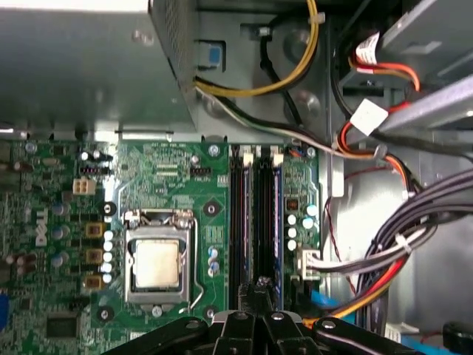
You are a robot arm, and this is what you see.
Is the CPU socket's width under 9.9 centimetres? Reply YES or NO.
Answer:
YES
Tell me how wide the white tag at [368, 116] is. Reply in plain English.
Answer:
1.4 centimetres
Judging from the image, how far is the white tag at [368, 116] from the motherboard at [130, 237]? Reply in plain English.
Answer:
Best guess: 16.9 centimetres.
